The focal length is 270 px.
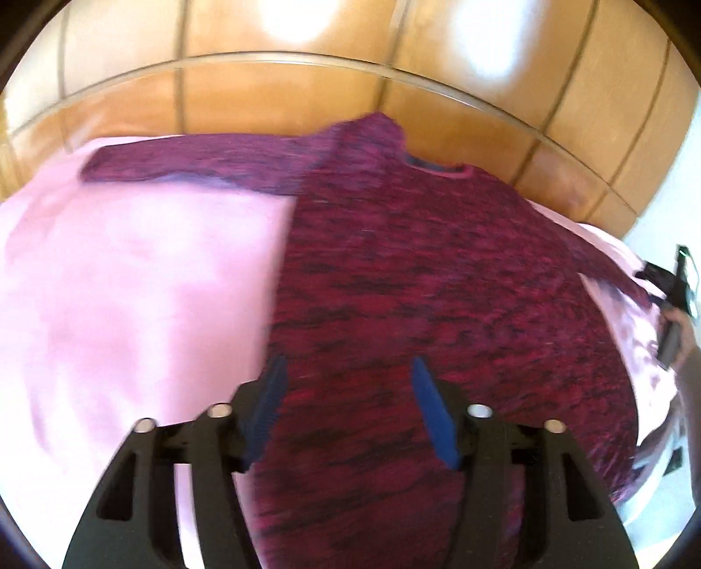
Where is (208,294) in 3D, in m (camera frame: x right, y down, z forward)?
(-0.103, 0.003, 0.172)

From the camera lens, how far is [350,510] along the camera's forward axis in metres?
0.100

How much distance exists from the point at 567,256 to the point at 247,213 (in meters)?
0.416

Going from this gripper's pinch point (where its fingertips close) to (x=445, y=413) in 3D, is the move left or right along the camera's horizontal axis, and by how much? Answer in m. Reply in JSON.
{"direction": "right", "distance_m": 0.030}

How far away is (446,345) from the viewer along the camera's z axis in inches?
6.69

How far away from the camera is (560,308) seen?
0.224 meters

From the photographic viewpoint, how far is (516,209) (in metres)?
0.333

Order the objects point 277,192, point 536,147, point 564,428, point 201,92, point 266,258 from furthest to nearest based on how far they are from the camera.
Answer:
point 536,147 → point 201,92 → point 277,192 → point 266,258 → point 564,428

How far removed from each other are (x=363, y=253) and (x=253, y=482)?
0.573 ft

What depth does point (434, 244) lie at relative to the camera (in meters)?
0.236

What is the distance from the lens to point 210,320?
0.161 meters

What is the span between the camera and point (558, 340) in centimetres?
19.8

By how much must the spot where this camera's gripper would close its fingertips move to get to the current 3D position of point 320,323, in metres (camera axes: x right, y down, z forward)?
(-0.020, -0.014, 0.034)

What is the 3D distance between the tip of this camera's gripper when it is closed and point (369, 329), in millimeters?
40

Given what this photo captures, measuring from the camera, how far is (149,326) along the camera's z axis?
145 millimetres

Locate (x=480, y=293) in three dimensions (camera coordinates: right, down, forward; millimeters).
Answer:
(108, 3, 209)

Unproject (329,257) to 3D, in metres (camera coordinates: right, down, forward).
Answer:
(-0.018, -0.025, 0.200)

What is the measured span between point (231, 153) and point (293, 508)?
13.54 inches

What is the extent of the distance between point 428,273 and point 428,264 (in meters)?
0.012

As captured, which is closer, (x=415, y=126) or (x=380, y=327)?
(x=380, y=327)

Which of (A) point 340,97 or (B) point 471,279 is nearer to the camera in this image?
(B) point 471,279

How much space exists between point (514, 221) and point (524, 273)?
105 mm

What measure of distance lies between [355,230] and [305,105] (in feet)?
1.169

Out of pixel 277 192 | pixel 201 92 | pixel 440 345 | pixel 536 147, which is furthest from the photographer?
pixel 536 147

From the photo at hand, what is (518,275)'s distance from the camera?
236mm

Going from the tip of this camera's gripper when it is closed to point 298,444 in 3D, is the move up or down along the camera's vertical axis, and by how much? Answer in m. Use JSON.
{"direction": "down", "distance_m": 0.044}

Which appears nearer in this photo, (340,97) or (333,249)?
(333,249)
